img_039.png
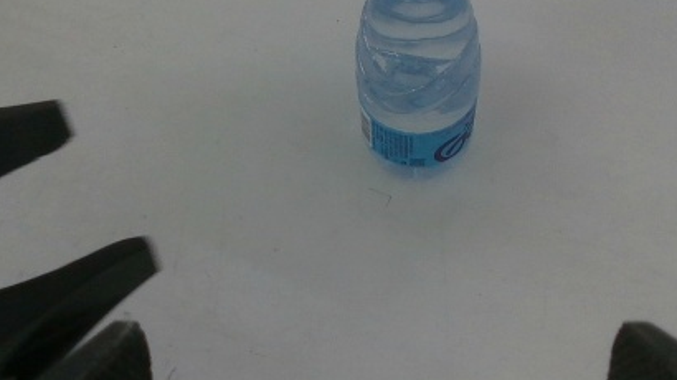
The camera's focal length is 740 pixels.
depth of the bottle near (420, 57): 356 mm
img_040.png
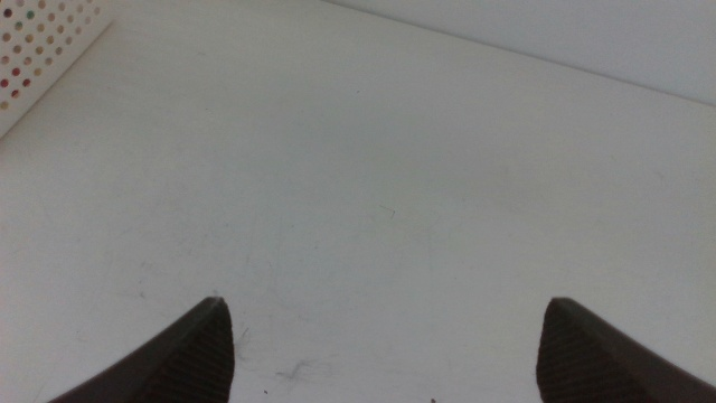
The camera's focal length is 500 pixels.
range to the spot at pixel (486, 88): 504 mm
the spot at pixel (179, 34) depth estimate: 562 mm
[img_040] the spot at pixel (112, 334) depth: 401 mm
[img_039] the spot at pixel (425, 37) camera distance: 347 mm
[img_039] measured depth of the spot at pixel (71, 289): 242 mm
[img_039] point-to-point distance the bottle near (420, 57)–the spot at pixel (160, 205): 186 mm
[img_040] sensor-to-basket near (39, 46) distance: 497 mm
